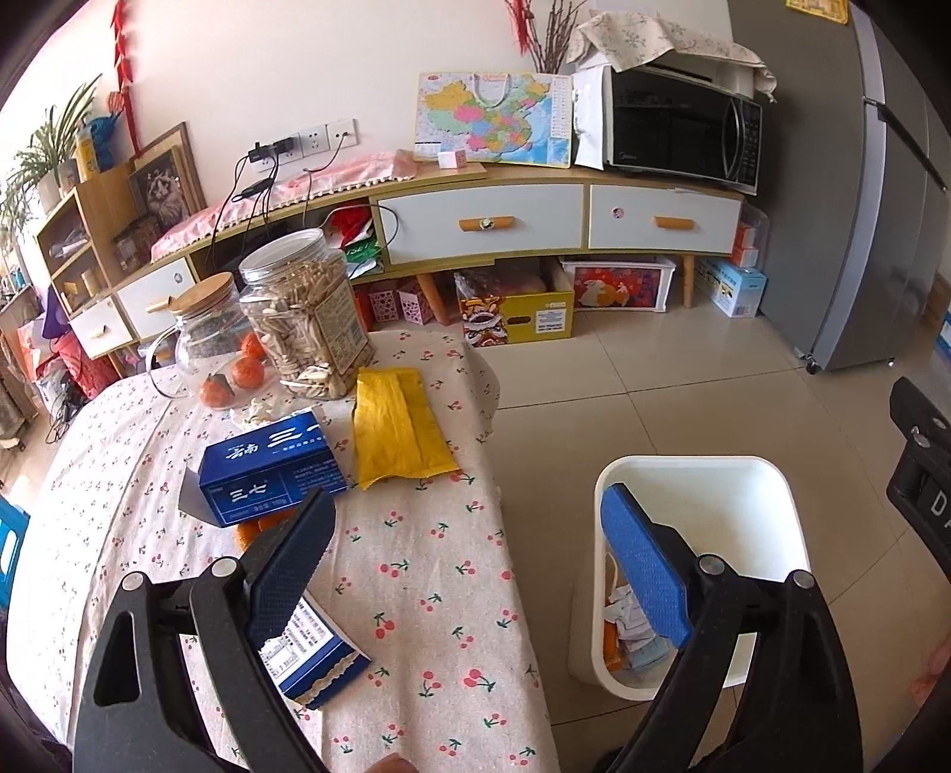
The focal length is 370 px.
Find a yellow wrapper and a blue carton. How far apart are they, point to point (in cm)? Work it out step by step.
Yellow wrapper: at (397, 436), depth ≈ 28.6 cm
Blue carton: at (255, 473), depth ≈ 22.3 cm
Difference across the image ≈ 9.7 cm
Depth difference = 28.6 - 22.3 = 6.3 cm
Distance = sqrt(difference across the image^2 + depth difference^2) = sqrt(9.7^2 + 6.3^2) = 11.6 cm
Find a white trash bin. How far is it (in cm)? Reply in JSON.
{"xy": [731, 508], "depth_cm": 33.6}
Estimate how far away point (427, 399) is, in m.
0.344
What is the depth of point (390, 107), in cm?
78.1
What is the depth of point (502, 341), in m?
0.909
